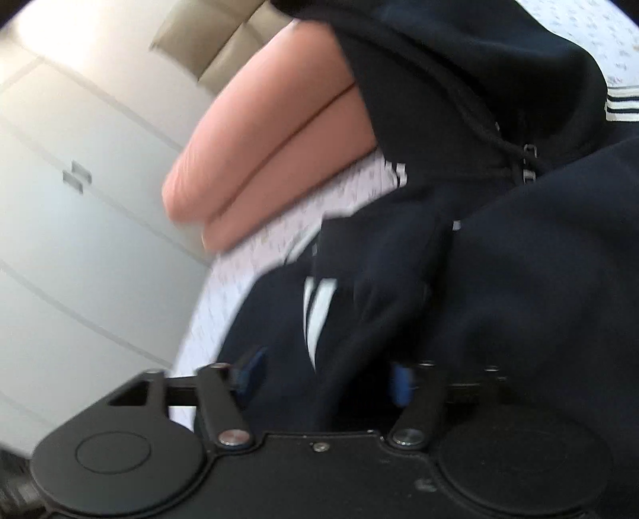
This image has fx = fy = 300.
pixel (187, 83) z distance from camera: 104.6cm
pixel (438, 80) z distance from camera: 17.4cm
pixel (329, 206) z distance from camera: 37.1cm
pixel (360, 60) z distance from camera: 21.2cm
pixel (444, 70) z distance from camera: 16.7cm
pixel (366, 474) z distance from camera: 4.6cm
